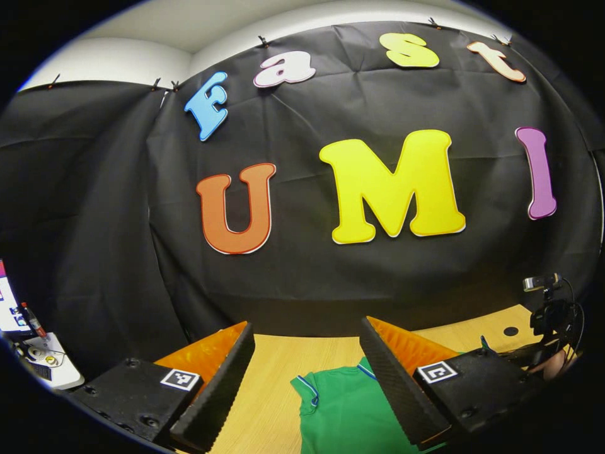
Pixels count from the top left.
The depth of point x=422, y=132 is 14 inches.
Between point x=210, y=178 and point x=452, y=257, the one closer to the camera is point x=452, y=257.
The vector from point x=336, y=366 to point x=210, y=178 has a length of 27 inches.
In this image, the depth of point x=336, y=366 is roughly 15 inches.
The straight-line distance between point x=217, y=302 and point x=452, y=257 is 28 inches.
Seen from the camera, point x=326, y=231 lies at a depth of 19 inches.
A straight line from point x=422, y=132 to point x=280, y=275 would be 21 inches long.
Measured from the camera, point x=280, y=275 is 20 inches away.
